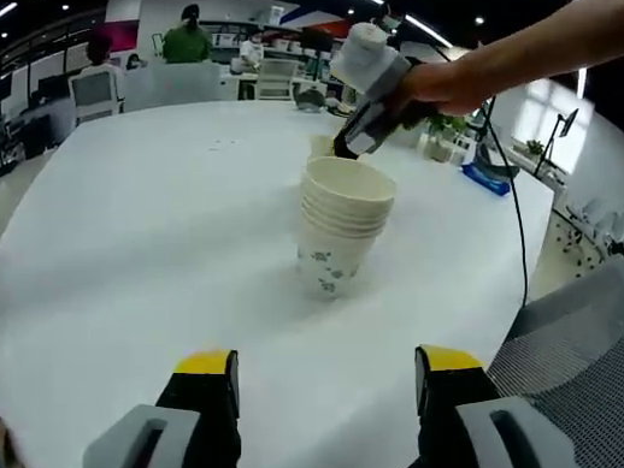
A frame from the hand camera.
Which is closer to the camera if you compare the spot at 358,37 and the spot at 429,101? Reply in plain English. The spot at 358,37, it seems.
Which sits in front relative to the camera, the spot at 162,407 or the spot at 355,252? Reply in plain English. It's the spot at 162,407.
Distance of the spot at 264,158 from the lens (millimetres)? Reply in plain English. 485 mm from the camera.
Let me know the depth of the spot at 440,73. Measure in millimetres. Reply in plain English. That's 195 mm.
Next, the distance between the spot at 429,101 and the spot at 264,158. Measure in millimetres. Reply in plain English. About 335 mm, straight-line.
What distance is the spot at 293,333 from the camera at (millimetres)? Reply in plain English. 203 mm from the camera.
